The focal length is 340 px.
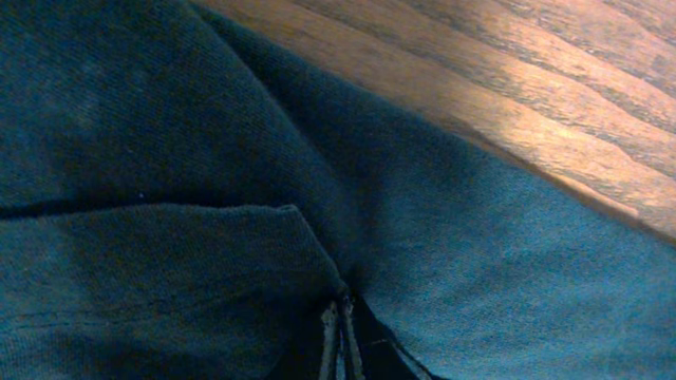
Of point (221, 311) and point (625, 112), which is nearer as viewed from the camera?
point (221, 311)

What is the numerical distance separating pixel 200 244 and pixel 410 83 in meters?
0.065

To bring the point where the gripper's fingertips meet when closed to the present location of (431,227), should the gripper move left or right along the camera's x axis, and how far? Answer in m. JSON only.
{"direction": "right", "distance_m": 0.027}

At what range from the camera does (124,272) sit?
0.076 m

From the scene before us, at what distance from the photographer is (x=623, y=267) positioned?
12.2 cm

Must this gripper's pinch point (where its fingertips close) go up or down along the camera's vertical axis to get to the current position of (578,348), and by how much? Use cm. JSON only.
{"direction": "down", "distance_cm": 2.5}

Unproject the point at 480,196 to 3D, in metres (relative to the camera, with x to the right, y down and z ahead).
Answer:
(0.040, 0.002, 0.099)

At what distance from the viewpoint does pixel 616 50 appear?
102mm

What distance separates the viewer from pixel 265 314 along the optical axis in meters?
0.088

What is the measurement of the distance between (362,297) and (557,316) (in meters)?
0.073

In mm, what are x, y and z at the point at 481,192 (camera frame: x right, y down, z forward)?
(41, 0, 99)

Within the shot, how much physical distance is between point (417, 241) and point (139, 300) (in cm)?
7.1

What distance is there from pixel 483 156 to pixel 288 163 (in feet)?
0.178

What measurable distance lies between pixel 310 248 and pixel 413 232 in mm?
30

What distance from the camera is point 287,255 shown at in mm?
85

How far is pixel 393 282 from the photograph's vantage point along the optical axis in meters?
0.097

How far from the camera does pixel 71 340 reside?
7.7cm

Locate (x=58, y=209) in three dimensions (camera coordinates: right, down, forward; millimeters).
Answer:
(-60, 4, 72)

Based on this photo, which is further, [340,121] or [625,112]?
[625,112]

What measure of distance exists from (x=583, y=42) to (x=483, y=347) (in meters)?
0.098

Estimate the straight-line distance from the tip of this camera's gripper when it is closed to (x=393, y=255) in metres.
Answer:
0.022

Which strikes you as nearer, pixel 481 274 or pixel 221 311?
pixel 221 311

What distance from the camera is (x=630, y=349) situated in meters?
0.137

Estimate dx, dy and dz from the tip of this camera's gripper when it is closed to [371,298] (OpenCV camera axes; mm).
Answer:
(10, -3, 1)

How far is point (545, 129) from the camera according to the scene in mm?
104
